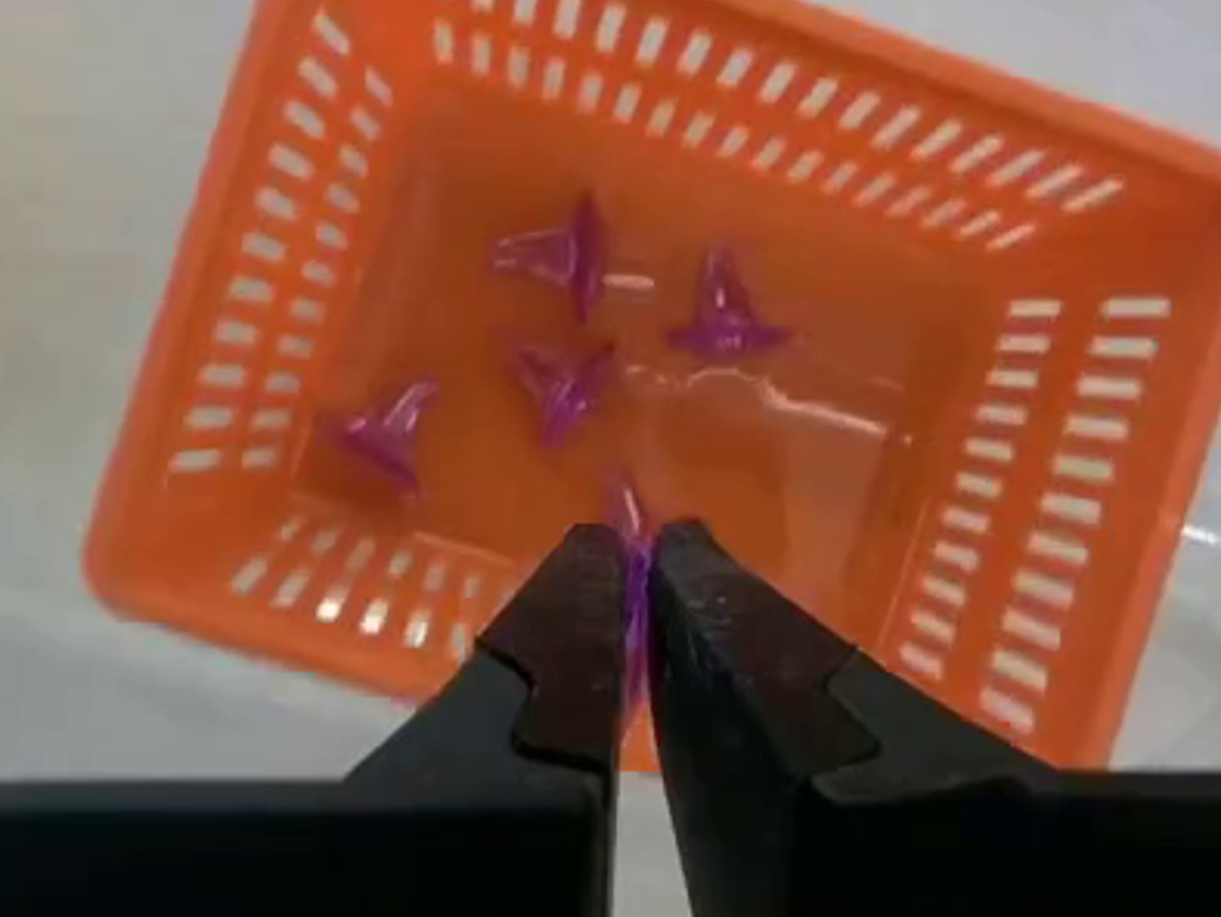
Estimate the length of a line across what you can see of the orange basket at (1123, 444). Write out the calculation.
Physical span ≈ 15.2 cm
Edge pixels: (189, 213), (1178, 530)
Span in pixels = √((1178 − 189)² + (530 − 213)²) = 1039 px
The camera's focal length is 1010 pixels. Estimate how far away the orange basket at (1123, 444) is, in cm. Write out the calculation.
Distance = focal length × physical span / span in pixels = 1010 × 15.2 / 1039 = 14.8 cm
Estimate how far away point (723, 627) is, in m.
0.08
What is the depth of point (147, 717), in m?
0.20
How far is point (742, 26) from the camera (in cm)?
14.9
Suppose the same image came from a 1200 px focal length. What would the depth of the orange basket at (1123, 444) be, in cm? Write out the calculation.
Distance = focal length × physical span / span in pixels = 1200 × 15.2 / 1039 = 17.6 cm
